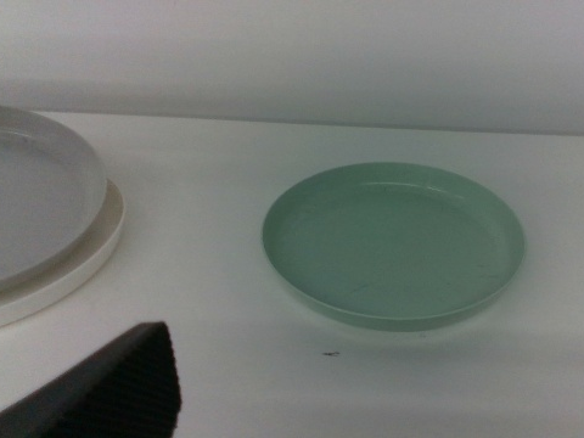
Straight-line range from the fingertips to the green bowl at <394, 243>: 0.296 metres.
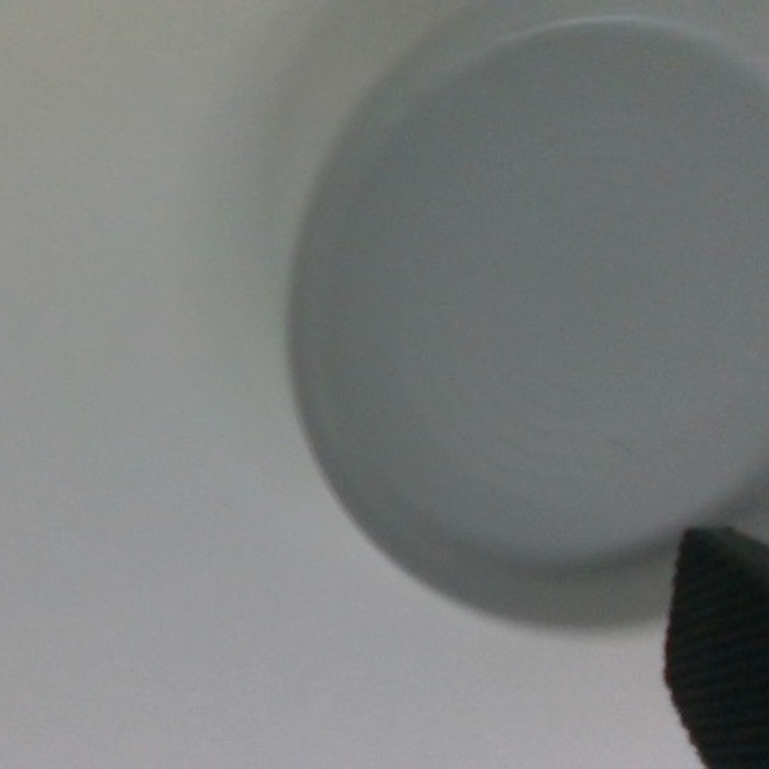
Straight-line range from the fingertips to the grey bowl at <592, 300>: 0.208 metres.
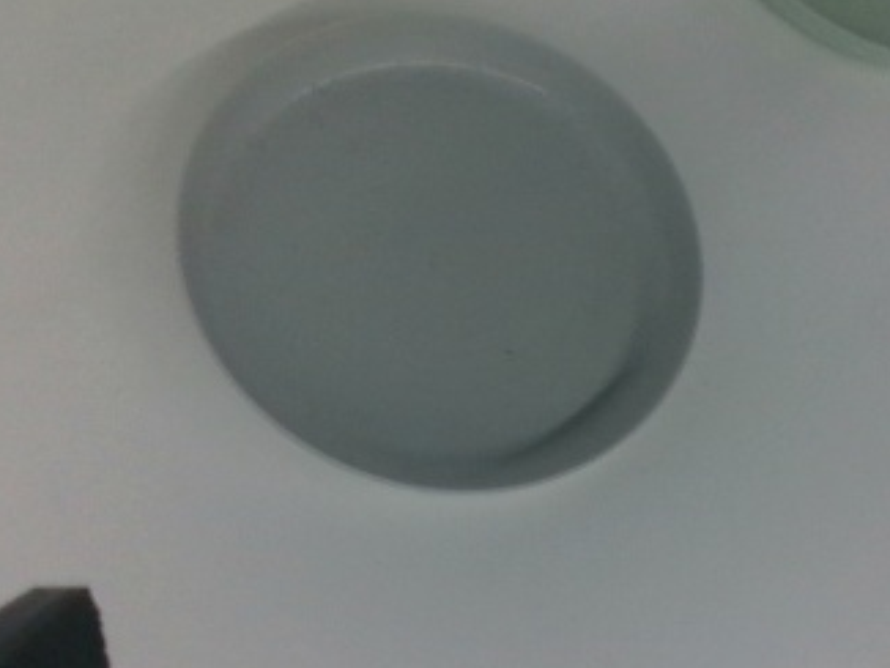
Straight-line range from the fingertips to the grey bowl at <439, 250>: 0.340 metres.
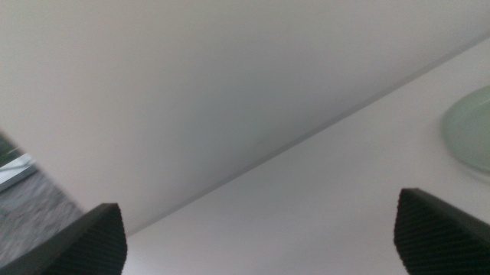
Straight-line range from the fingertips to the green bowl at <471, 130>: 0.434 metres.
